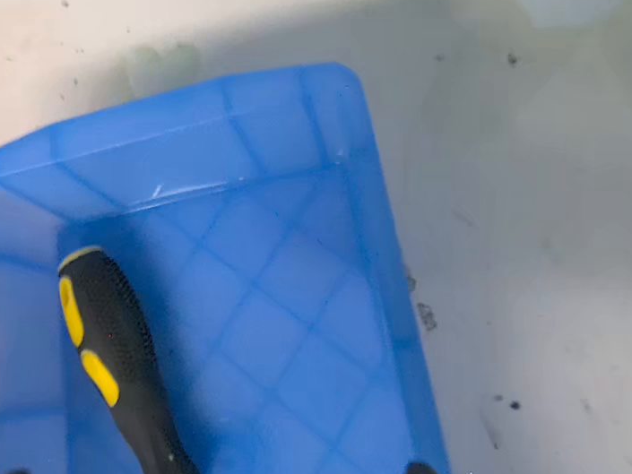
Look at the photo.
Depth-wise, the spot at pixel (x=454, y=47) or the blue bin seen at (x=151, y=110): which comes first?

The blue bin seen at (x=151, y=110)

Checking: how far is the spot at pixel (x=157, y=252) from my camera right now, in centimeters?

22.6 cm

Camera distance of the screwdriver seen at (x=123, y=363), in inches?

7.8 in

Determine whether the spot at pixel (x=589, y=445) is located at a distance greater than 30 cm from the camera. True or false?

False

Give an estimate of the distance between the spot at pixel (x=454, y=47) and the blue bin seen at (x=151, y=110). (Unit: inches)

4.8 in

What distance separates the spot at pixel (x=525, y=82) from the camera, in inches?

9.2 in

